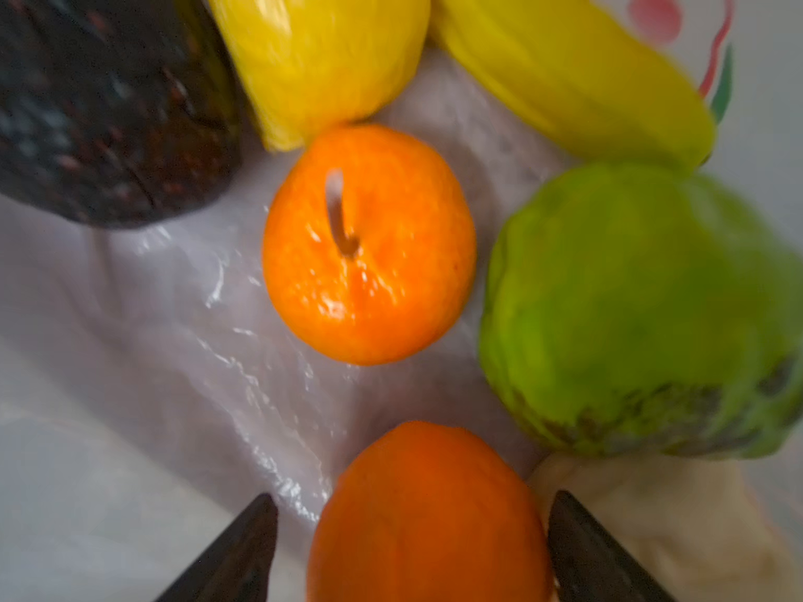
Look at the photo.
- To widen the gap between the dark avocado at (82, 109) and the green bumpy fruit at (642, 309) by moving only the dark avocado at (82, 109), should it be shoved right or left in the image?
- left
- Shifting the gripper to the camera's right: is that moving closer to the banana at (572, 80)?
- yes
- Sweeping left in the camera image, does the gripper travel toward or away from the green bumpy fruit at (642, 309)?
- away from
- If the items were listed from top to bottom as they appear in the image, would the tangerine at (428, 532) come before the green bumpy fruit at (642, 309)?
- no
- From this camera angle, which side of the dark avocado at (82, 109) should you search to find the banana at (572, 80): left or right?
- right
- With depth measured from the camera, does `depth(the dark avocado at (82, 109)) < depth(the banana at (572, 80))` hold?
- yes
